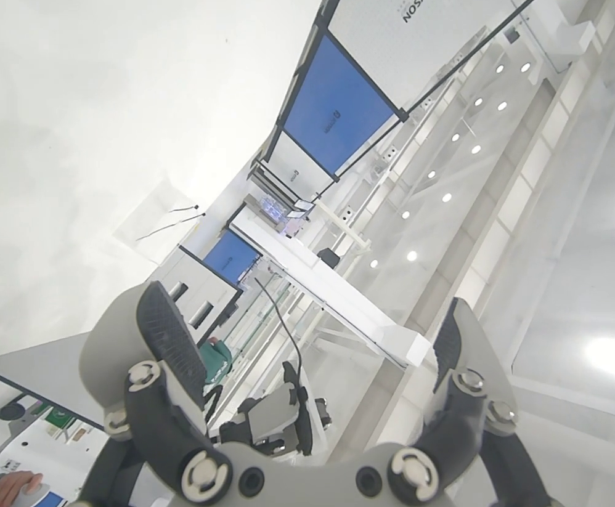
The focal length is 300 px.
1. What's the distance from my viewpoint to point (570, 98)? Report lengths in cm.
Somewhere near 412.6 centimetres.
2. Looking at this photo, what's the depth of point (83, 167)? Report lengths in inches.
8.6 inches, roughly.
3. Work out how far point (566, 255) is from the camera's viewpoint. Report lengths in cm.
Point (566, 255) sits about 320.0 centimetres away.
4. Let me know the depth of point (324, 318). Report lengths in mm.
Roughly 4967 millimetres.
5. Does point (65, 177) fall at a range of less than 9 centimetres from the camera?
No.
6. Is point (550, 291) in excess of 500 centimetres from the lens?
No.
